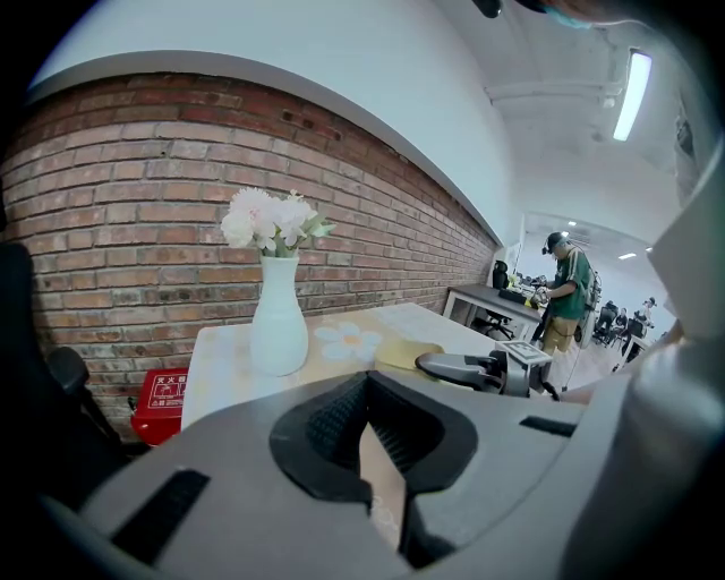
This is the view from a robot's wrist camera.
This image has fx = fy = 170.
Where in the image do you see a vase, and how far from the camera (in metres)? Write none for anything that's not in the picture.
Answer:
<279, 323>, 0.25 m
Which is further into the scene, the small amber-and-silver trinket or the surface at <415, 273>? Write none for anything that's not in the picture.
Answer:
none
